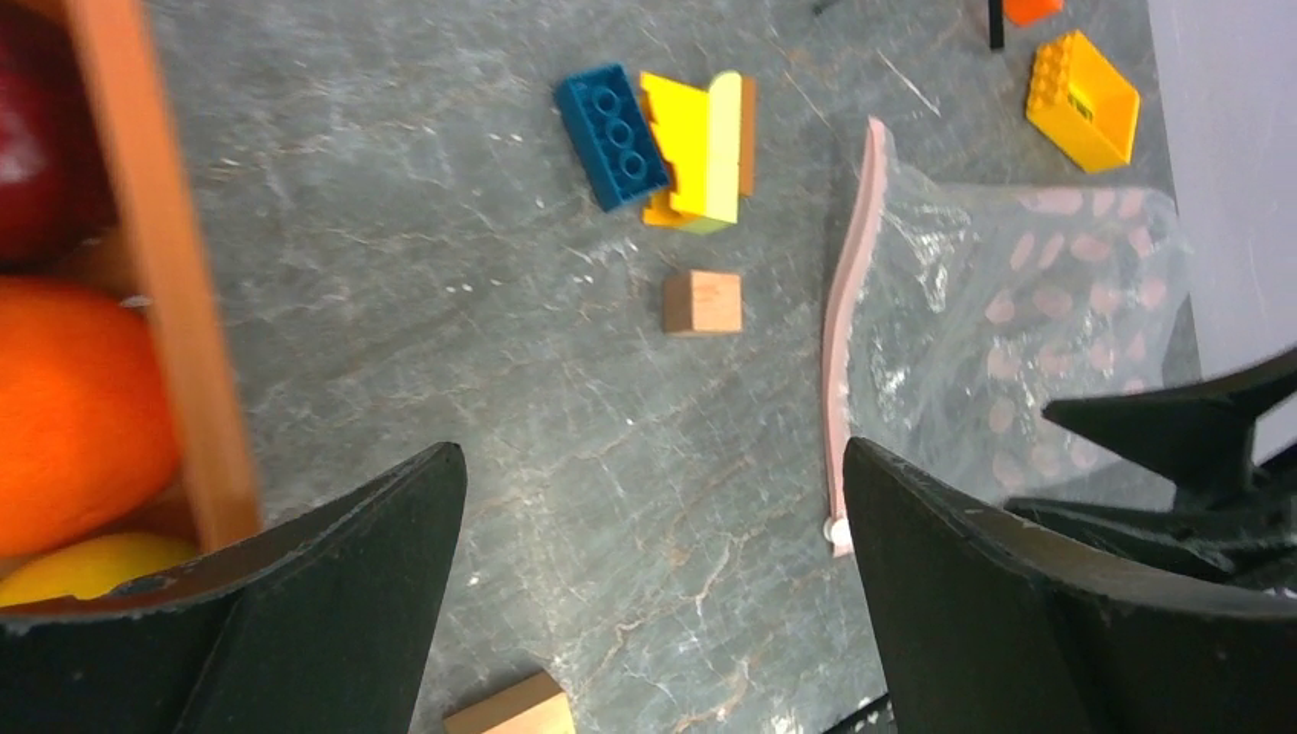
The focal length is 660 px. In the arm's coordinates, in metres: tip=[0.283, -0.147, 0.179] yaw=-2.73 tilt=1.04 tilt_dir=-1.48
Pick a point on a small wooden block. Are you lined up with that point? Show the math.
Small wooden block: at (699, 294)
Spot straight below the gripper: (474, 437)
Offset right in the image ≈ 0.103 m
Offset up in the image ≈ 0.069 m
Image right, in the arm's axes = (cos(yaw), sin(yaw)) = (cos(-2.73), sin(-2.73)) = (-0.916, -0.400)
Image up, in the arm's axes = (-sin(yaw), cos(yaw)) = (0.400, -0.916)
Move = offset right * image right + offset up * image up = 0.103 * (-0.916, -0.400) + 0.069 * (0.400, -0.916) = (-0.067, -0.104) m
Goal = tip + move = (0.283, -0.147) + (-0.067, -0.104) = (0.216, -0.251) m
Distance to move = sqrt((-0.067)^2 + (-0.104)^2) = 0.124 m
Lined up (within 0.02 m)? 0.124 >= 0.02, so no
